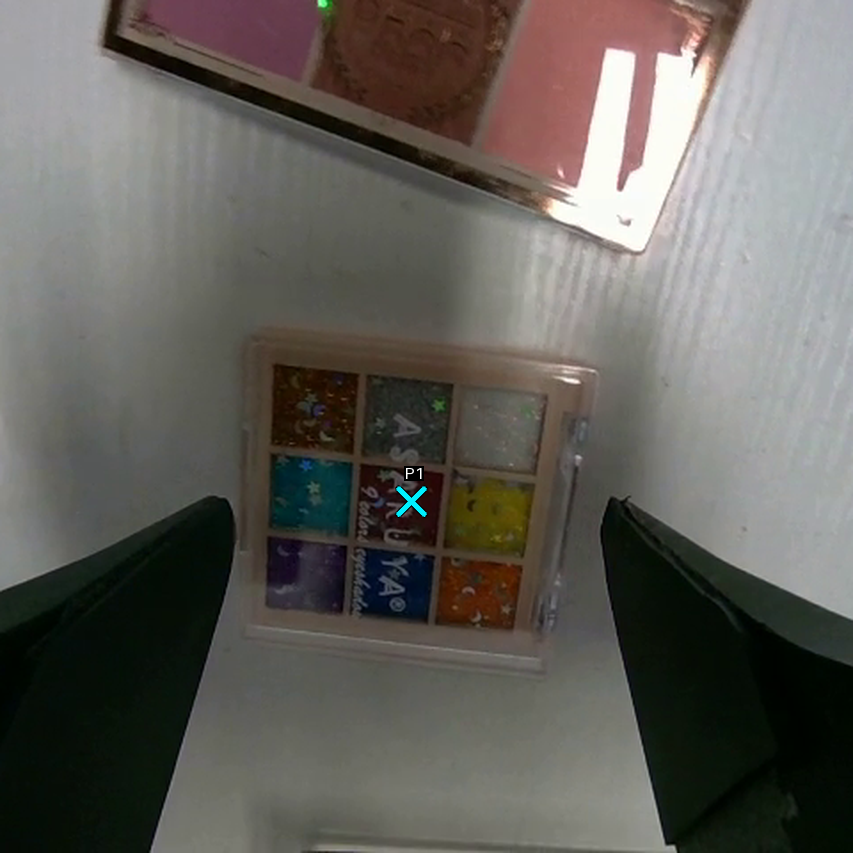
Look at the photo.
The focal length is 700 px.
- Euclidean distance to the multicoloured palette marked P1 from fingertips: 0.1 inches
